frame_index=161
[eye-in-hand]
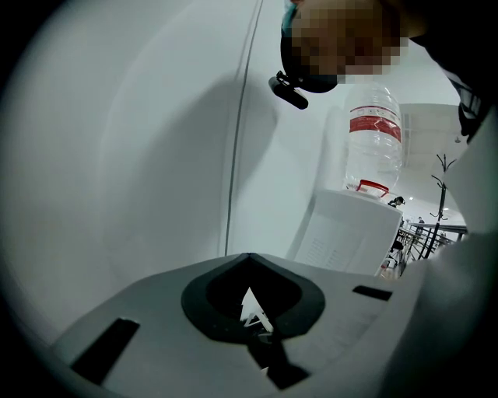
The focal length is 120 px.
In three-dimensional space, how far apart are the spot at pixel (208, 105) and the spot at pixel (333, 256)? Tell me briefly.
roughly 51.0 centimetres
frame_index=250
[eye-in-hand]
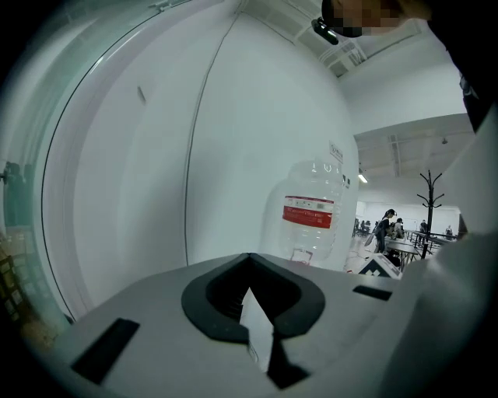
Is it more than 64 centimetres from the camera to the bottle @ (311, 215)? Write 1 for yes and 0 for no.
0
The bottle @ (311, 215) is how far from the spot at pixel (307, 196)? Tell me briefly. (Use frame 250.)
Around 6.9 centimetres.
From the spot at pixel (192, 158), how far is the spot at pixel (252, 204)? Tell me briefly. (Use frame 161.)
approx 16.8 centimetres
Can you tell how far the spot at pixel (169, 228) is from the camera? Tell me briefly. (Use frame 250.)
Depth: 37.7 centimetres.
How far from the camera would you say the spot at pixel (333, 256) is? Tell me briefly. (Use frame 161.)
Roughly 29.7 centimetres from the viewpoint.
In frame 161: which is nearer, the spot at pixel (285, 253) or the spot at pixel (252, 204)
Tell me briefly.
The spot at pixel (252, 204), it seems.
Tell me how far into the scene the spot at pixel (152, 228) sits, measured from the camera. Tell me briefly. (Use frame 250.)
Close to 35.0 centimetres.
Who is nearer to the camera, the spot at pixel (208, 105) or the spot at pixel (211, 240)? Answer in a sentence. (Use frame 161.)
The closer one is the spot at pixel (208, 105).
